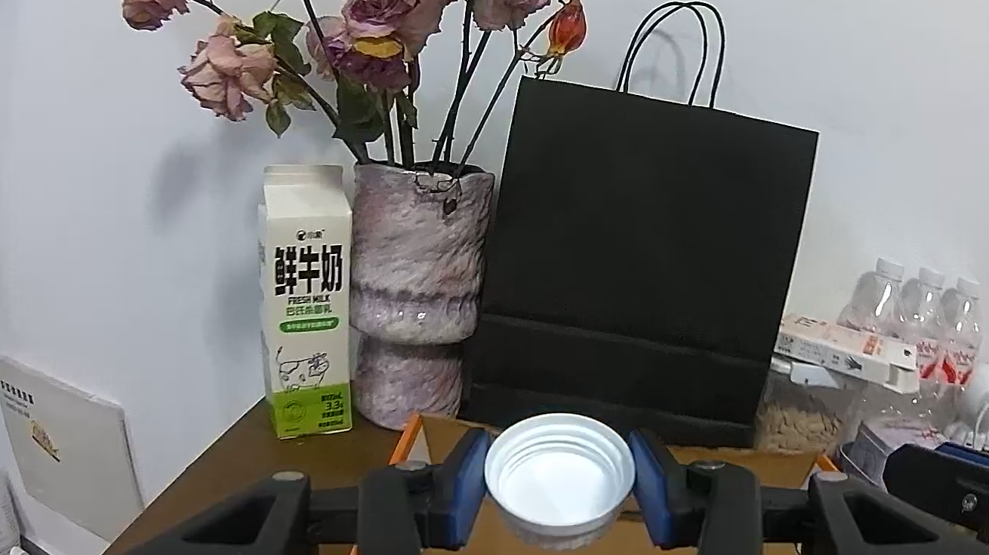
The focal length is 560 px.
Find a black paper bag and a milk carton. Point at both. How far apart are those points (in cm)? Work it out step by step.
Black paper bag: pixel (640, 283), depth: about 45.9 cm
Milk carton: pixel (308, 305), depth: about 42.7 cm
Offset across the image: about 27.2 cm
Depth offset = 45.9 - 42.7 = 3.2 cm
Total distance = sqrt(offset across the image^2 + depth offset^2) = sqrt(27.2^2 + 3.2^2) = 27.4 cm
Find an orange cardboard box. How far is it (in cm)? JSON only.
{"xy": [414, 430], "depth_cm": 37.6}
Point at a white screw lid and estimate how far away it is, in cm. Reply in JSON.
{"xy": [559, 491], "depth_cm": 12.6}
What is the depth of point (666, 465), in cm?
11.8
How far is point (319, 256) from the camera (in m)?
0.422
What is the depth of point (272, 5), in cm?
50.0
